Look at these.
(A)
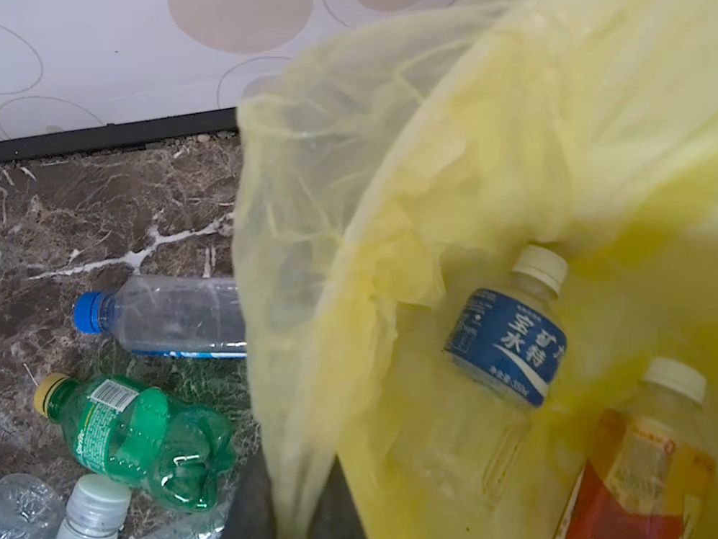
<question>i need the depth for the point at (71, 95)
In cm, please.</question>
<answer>Close to 39.2 cm.</answer>
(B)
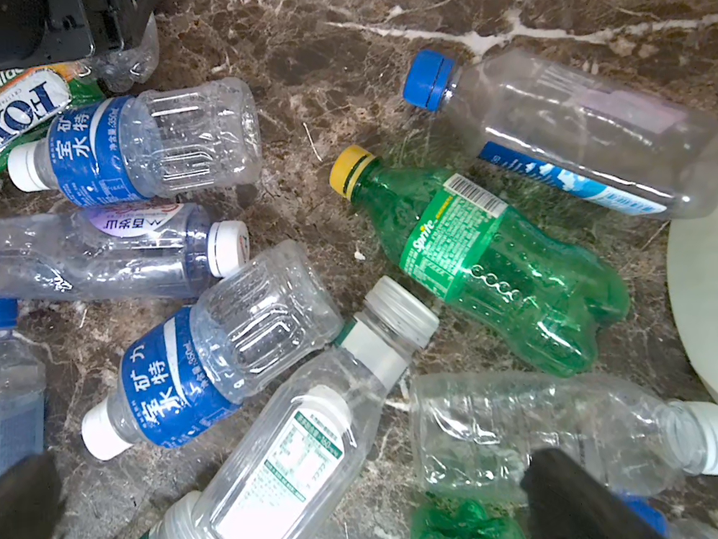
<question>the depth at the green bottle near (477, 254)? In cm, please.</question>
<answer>That's 25.0 cm.</answer>
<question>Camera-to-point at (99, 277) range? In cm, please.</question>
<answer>About 27.2 cm from the camera.</answer>
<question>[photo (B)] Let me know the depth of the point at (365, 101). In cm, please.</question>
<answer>Its depth is about 31.5 cm.</answer>
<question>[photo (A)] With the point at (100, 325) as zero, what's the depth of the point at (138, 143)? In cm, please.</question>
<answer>It's 7.5 cm deeper.</answer>
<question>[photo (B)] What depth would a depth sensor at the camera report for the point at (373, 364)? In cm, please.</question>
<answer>About 27.2 cm from the camera.</answer>
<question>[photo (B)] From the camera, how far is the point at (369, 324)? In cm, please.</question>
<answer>It's roughly 27.6 cm from the lens.</answer>
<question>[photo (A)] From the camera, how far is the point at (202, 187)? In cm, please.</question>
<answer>About 40.3 cm.</answer>
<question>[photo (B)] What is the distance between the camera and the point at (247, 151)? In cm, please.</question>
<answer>It's 26.7 cm away.</answer>
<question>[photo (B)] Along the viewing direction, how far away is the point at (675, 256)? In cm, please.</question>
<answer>That's 29.7 cm.</answer>
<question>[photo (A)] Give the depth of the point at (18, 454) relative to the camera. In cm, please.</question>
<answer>The point at (18, 454) sits about 37.7 cm away.</answer>
